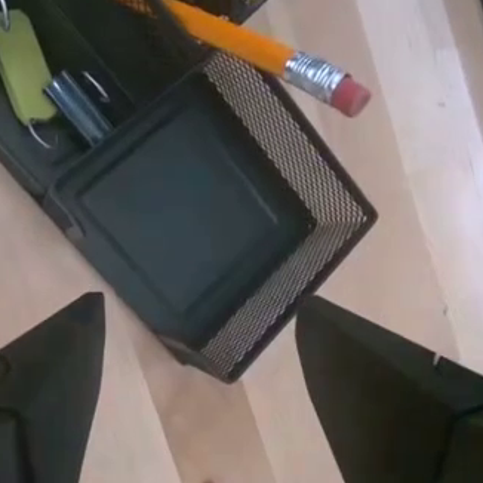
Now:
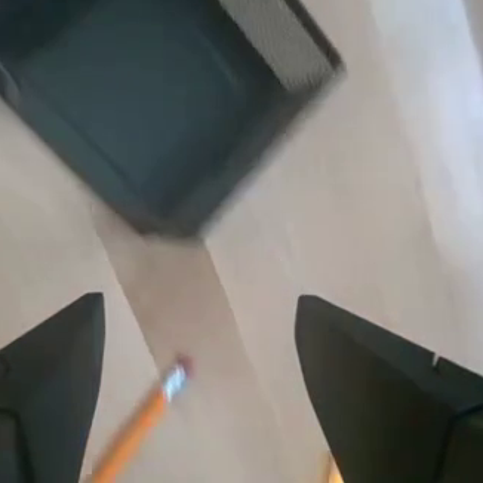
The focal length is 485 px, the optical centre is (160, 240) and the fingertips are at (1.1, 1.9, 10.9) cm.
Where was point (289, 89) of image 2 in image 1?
[326, 233]
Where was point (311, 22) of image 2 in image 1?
[349, 180]
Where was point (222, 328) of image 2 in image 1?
[254, 463]
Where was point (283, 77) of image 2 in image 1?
[322, 224]
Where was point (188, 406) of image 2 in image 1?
out of view
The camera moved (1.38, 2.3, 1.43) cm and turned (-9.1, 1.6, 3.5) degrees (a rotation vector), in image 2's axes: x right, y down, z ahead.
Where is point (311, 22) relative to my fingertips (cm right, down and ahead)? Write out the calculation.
In image 1: (349, 180)
Lens distortion: small
With the camera's turn undone = (349, 180) rotated by (9.1, -1.6, -3.5) degrees = (333, 89)
Shift in y = 89 - 22 = 67 px
Pixels from centre = 89 - 240 = -151 px
Depth = (focal length × move down - pixels from centre × move ahead) / shift = (485 × 2.3 - (-151) × 1.43) / 67 = (1115.5 - (-215.93)) / 67 = 1331.43 / 67 = 19.9 cm
Right of the camera = (x - centre x) × depth / focal length = (311 - 160) × 19.9 / 485 = 6.2 cm
Down from the camera = (y - centre y) × depth / focal length = (22 - 240) × 19.9 / 485 = -8.9 cm
From the fingertips = (right, down, depth) - fingertips = (6.2, -8.9, 19.9) - (1.1, 1.9, 10.9) = (5.1, -10.8, 9.0) cm
Between the fingers? no
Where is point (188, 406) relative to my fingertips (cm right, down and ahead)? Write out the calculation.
In image 1: out of view, so can't triangulate
Estimated depth ≈ 24.3 cm
Right of the camera = (x - centre x) × depth / focal length = (188 - 160) × 24.3 / 485 = 1.4 cm
Down from the camera = (y - centre y) × depth / focal length = (406 - 240) × 24.3 / 485 = 8.3 cm
From the fingertips = (right, down, depth) - fingertips = (1.4, 8.3, 24.3) - (1.1, 1.9, 10.9) = (0.3, 6.4, 13.4) cm
Between the fingers? no
